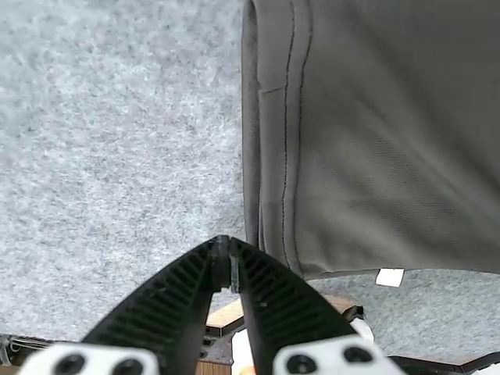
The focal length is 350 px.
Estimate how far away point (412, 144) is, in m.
0.173
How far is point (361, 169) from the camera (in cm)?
18.0
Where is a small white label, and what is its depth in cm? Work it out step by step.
Location: (388, 276)
Opposite edges: (376, 278), (402, 278)
Apparent size = 402 − 376 = 26 px
True size ≈ 1.8 cm
Depth = focal length × true size / apparent size = 350 × 1.8 / 26 = 24.2 cm
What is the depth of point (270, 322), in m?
0.088
